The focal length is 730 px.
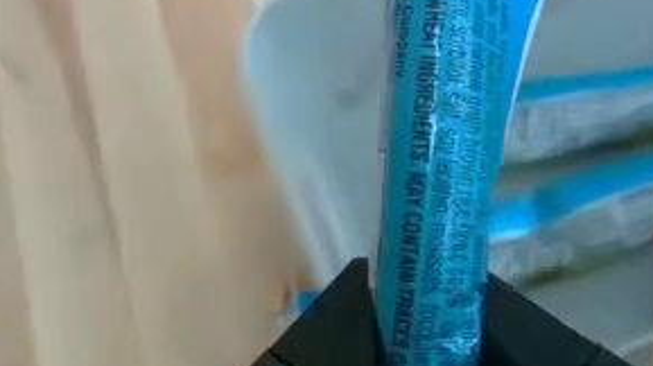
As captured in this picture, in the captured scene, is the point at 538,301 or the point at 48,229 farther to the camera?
the point at 48,229

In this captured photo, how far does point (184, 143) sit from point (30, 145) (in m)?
0.08

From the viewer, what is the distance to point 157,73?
338mm

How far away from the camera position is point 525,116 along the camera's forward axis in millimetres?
251

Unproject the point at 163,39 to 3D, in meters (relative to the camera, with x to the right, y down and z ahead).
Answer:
(-0.075, -0.066, 0.343)

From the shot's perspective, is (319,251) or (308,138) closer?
(319,251)

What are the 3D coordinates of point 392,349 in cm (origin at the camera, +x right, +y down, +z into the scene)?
(0.7, 1.8, 7.9)

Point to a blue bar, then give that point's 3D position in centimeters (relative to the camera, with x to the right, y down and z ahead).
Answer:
(462, 107), at (1.5, -0.8, 8.0)

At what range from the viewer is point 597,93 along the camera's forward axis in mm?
244

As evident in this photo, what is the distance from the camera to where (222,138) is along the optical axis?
0.32 metres

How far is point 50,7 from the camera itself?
365 mm

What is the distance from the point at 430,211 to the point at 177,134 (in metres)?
0.26

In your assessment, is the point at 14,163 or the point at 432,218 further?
the point at 14,163

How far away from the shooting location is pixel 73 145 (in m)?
0.34

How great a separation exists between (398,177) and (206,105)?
254 millimetres

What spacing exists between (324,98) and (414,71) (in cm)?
18.9

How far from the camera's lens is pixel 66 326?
0.31 metres

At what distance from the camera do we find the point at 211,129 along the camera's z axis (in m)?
0.32
